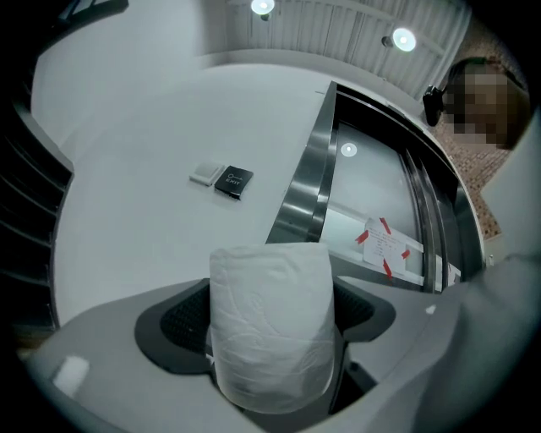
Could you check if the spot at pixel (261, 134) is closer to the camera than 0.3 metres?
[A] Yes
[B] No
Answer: B
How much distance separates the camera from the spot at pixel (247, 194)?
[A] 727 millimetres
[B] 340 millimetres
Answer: B
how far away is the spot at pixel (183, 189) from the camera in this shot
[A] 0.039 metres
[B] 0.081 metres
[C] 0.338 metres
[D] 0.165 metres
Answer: C
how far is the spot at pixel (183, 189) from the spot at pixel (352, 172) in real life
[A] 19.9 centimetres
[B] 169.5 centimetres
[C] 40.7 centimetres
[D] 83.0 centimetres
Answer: D
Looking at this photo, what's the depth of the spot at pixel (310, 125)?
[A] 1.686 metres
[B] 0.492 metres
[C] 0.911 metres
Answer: B
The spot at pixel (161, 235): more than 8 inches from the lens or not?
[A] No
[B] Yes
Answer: B
